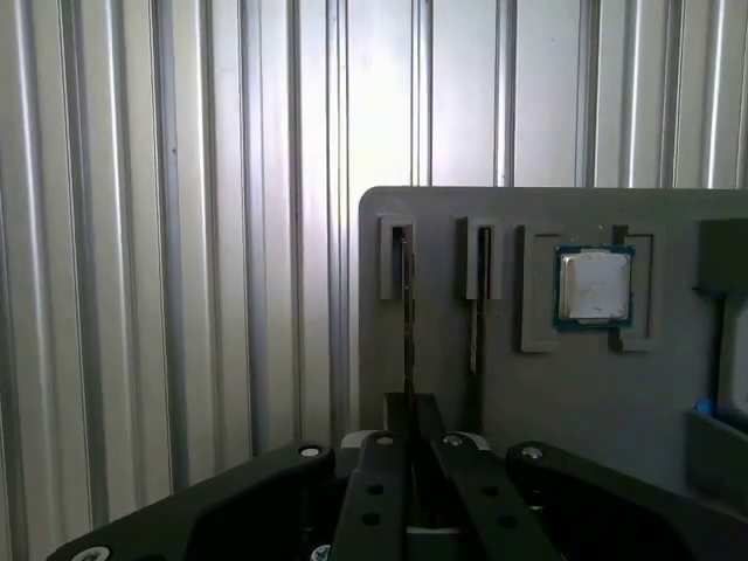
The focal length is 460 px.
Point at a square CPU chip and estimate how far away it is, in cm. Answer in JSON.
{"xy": [593, 275], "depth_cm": 20.2}
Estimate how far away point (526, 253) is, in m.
0.20
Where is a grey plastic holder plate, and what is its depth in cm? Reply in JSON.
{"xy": [609, 396], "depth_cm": 21.9}
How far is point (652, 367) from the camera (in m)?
0.22
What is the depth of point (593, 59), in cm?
21.3
